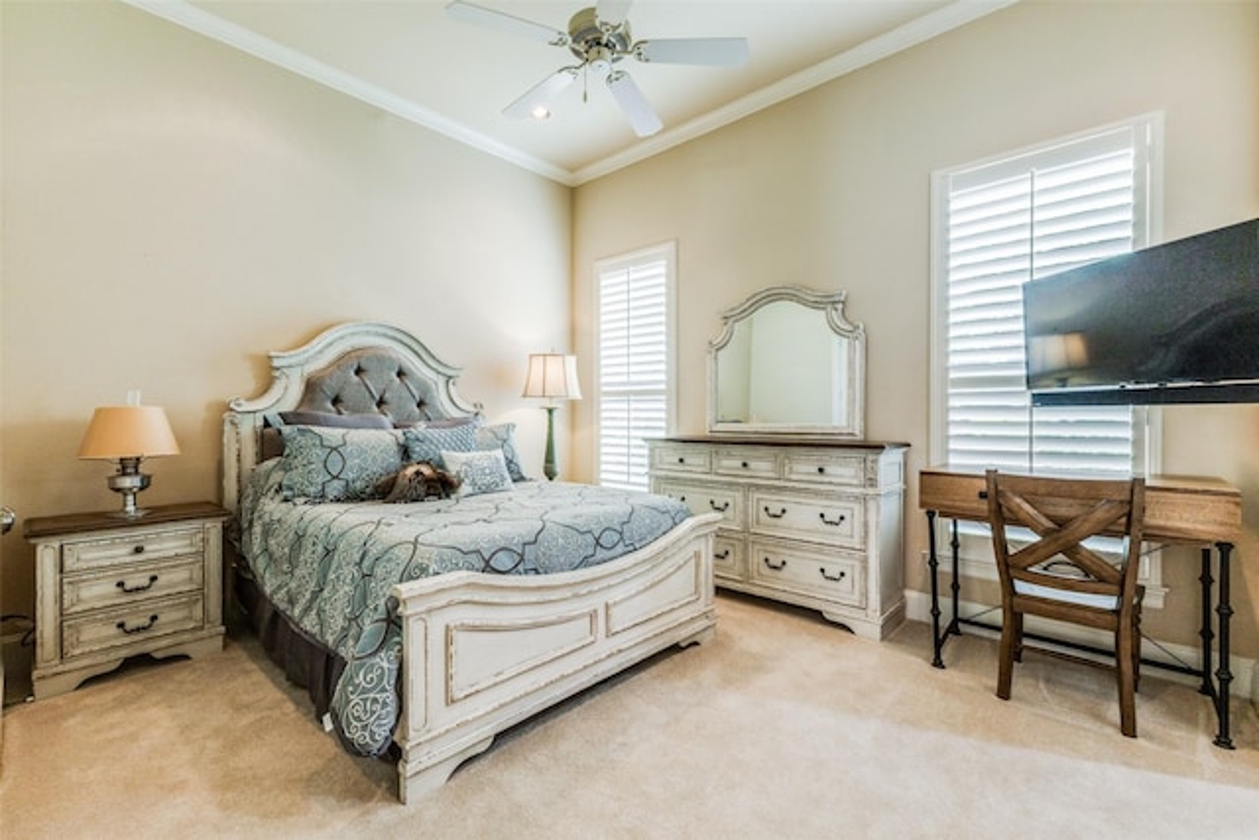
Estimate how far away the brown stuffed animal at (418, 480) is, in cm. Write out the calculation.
Endpoints: (376, 488), (459, 480)
Actual span ≈ 40.5 cm
Apparent span = √((459 - 376)² + (488 - 480)²) = 83 px
Focal length ≈ 560 px
Depth = focal length · actual span / apparent span = 560 · 40.5 / 83 = 273.3 cm
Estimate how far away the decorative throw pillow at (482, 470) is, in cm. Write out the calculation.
Endpoints: (441, 453), (513, 486)
Actual span ≈ 41.8 cm
Apparent span = √((513 - 441)² + (486 - 453)²) = 79 px
Depth = focal length · actual span / apparent span = 560 · 41.8 / 79 = 296.3 cm
